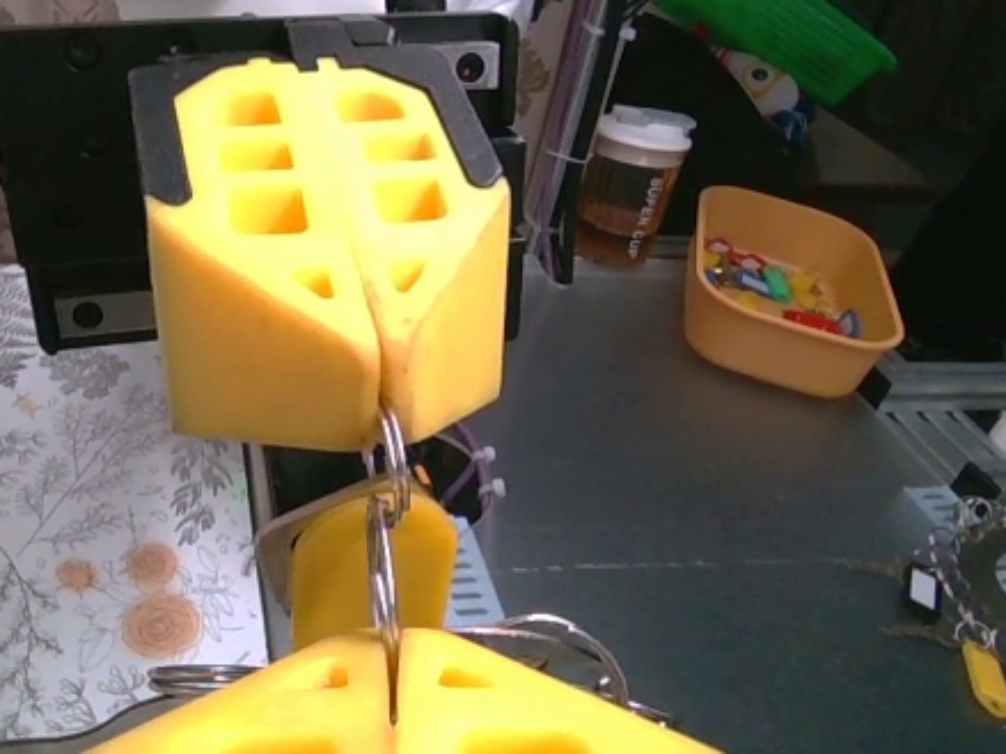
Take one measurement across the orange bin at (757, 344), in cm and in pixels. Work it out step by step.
True size: about 17.6 cm
Edge pixels: (687, 264), (900, 328)
Size in the image = sqrt((900 - 687)^2 + (328 - 264)^2) = 222 px
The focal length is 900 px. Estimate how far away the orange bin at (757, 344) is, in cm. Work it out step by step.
Distance from the camera = focal length * true size / size in the image = 900 * 17.6 / 222 = 71.4 cm
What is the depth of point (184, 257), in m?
0.11
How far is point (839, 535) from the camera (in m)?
0.59
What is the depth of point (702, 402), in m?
0.69
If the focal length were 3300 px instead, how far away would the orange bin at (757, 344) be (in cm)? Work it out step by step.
Distance from the camera = focal length * true size / size in the image = 3300 * 17.6 / 222 = 261.6 cm
